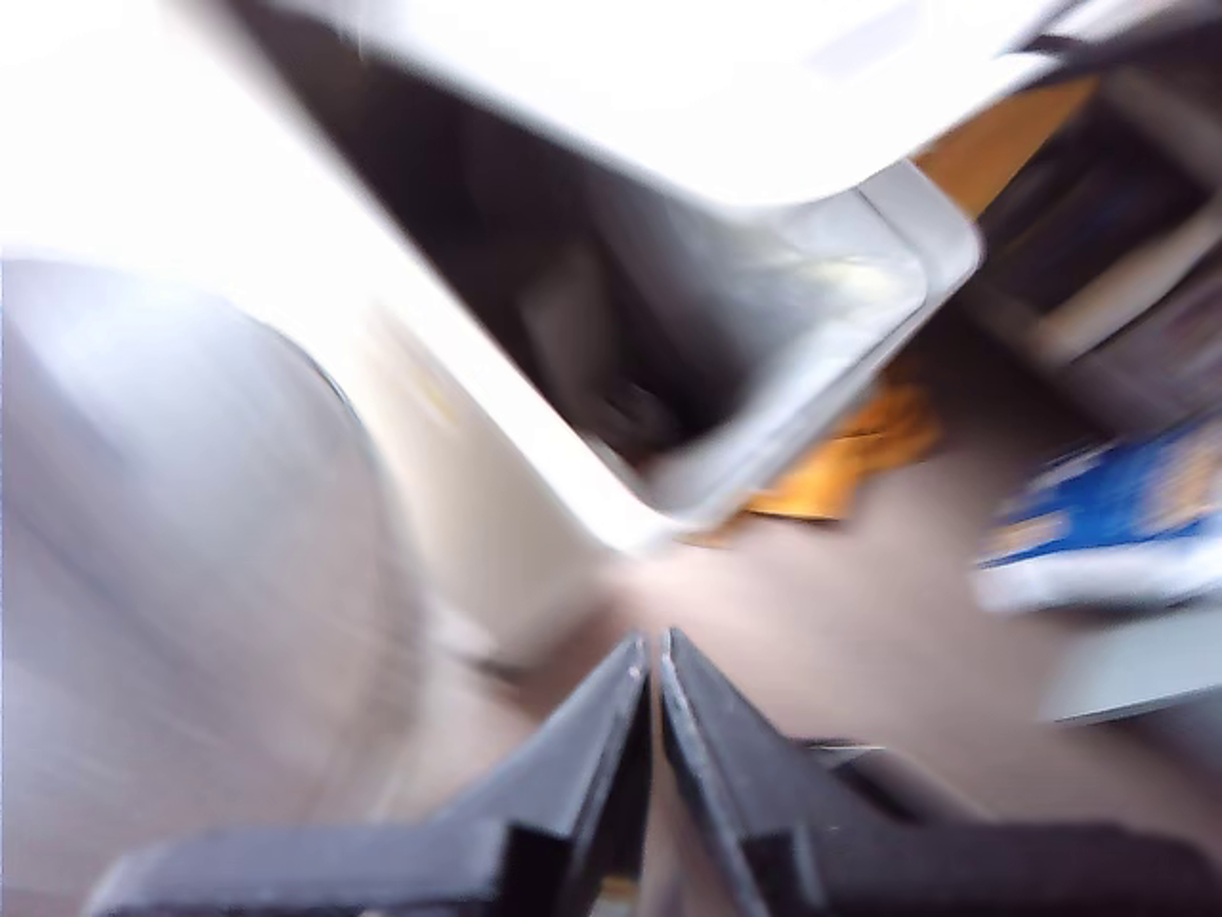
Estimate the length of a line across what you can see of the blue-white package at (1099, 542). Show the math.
True size ≈ 20.5 cm
Edges: (1097, 450), (1102, 606)
Size in the image = √((1102 − 1097)² + (606 − 450)²) = 156 px
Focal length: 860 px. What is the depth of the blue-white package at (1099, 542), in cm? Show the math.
Depth = focal length × true size ÷ size in the image = 860 × 20.5 ÷ 156 = 113.0 cm
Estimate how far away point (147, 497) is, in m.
0.286
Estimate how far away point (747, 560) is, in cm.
112.2
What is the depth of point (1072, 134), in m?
0.965
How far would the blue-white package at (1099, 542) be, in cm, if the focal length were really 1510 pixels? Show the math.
Depth = focal length × true size ÷ size in the image = 1510 × 20.5 ÷ 156 = 198.4 cm
